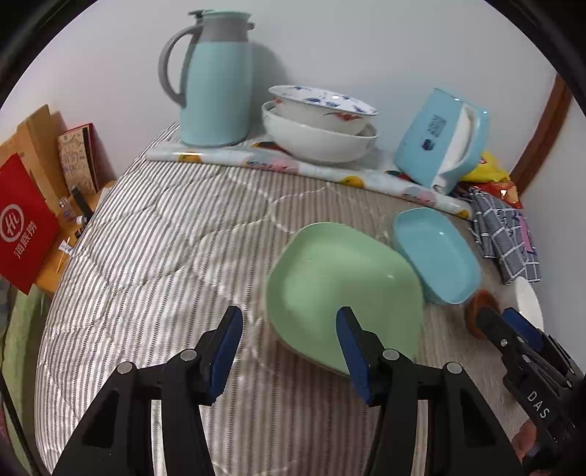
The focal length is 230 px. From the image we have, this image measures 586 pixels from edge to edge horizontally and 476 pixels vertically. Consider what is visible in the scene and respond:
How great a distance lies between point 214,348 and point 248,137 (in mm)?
386

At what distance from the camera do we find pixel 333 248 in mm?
232

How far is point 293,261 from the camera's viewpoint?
0.211m

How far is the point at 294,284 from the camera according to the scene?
20.6 centimetres

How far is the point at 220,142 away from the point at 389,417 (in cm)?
38.9

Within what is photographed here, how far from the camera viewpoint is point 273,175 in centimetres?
31.0

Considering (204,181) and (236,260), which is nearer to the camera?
(236,260)

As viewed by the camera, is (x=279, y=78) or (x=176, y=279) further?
(x=279, y=78)

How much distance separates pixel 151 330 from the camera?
16.7 centimetres

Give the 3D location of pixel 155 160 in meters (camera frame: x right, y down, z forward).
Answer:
(-0.216, -0.153, 0.294)

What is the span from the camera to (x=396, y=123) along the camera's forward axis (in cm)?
39.9

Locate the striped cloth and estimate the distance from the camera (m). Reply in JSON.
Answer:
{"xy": [154, 256], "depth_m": 0.208}

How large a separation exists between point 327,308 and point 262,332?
6.3 centimetres

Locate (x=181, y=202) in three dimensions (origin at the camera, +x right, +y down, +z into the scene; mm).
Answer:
(-135, -66, 256)

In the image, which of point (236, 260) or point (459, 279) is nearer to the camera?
point (236, 260)

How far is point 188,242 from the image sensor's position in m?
0.227

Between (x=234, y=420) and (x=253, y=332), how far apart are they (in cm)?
8.0

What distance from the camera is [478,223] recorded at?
31.4 centimetres
